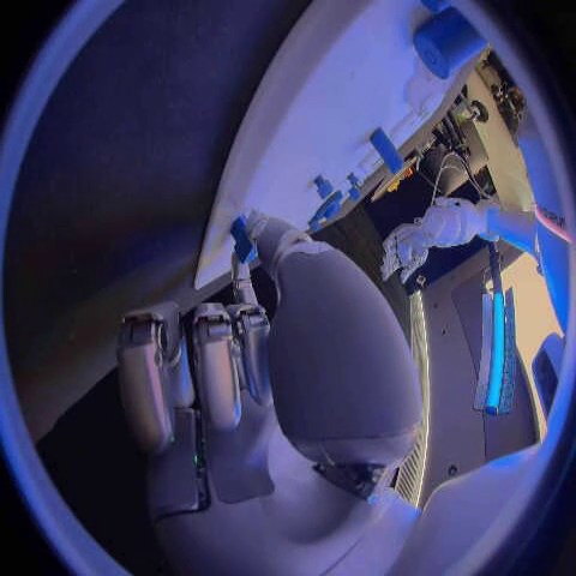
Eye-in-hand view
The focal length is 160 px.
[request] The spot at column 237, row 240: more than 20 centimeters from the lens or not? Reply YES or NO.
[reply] NO
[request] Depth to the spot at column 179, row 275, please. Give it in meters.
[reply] Approximately 0.128 meters.
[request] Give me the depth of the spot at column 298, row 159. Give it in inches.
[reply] I'd estimate 3.4 inches.
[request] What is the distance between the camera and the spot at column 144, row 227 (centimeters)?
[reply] Close to 6.6 centimeters.
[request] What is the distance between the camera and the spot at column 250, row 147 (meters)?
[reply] Depth: 0.067 meters.
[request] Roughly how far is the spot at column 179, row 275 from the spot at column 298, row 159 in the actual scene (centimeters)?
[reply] Approximately 12.3 centimeters.
